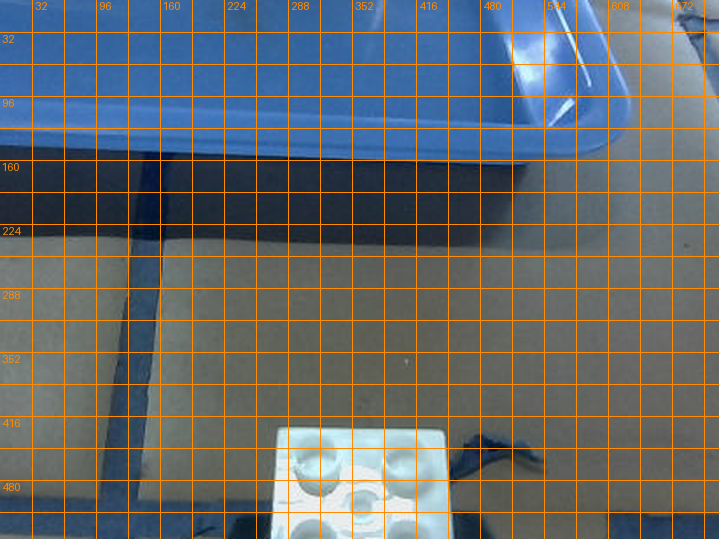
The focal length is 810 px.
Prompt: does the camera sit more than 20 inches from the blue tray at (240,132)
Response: no

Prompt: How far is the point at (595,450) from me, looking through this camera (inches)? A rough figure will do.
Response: 10 inches

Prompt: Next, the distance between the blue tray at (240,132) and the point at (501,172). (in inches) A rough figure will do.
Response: 4 inches

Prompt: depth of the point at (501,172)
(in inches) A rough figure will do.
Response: 12 inches

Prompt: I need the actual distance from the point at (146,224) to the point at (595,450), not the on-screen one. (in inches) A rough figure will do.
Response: 6 inches

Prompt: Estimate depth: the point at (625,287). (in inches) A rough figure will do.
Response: 11 inches

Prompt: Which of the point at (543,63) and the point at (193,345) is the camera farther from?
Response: the point at (543,63)

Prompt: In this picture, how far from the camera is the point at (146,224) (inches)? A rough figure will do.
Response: 10 inches

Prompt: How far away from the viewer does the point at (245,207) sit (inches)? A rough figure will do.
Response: 11 inches

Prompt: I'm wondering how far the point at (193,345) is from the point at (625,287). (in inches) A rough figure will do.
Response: 6 inches

